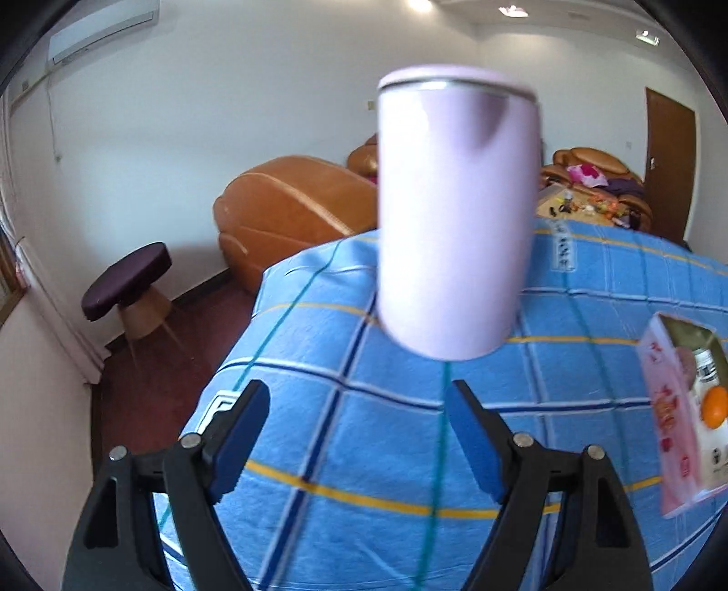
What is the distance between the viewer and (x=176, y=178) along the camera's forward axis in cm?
134.9

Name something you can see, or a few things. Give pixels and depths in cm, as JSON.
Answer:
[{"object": "kettle", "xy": [455, 218], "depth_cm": 15.7}]

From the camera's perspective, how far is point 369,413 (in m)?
0.179

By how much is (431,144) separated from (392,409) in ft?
0.564

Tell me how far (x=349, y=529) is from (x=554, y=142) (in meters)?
4.462

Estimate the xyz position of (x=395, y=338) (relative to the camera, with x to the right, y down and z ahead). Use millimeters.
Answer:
(34, 24, 237)

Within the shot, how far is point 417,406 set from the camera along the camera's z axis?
18.8 centimetres

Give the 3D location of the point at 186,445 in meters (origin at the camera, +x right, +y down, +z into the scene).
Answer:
(-0.050, 0.040, 0.065)

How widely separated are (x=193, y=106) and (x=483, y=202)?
195.0 centimetres

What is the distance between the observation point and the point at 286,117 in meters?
1.640

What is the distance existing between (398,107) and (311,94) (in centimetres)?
221.5

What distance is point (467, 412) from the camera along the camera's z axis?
90 mm

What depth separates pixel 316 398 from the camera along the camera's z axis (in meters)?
0.181

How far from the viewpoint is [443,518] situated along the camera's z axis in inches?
4.80

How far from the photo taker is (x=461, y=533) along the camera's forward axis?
0.113m

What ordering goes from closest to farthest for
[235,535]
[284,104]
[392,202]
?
[235,535] → [392,202] → [284,104]

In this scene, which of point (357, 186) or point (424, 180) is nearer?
point (424, 180)
